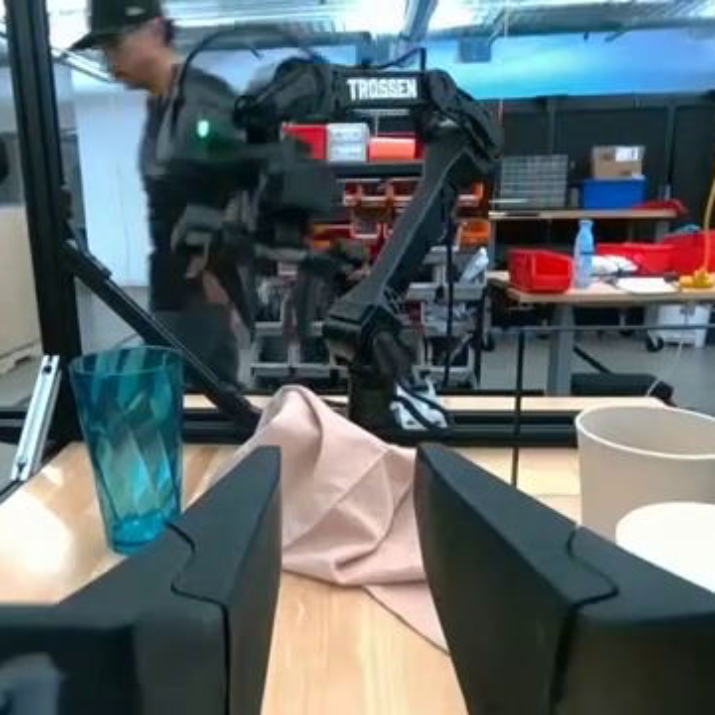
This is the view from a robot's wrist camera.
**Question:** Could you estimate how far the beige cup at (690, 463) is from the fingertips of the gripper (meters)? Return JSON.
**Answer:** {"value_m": 0.268}

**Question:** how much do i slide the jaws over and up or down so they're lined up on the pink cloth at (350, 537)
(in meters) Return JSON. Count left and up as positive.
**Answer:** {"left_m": -0.039, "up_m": -0.241}

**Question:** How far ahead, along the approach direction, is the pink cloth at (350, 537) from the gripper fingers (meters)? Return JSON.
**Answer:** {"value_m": 0.312}

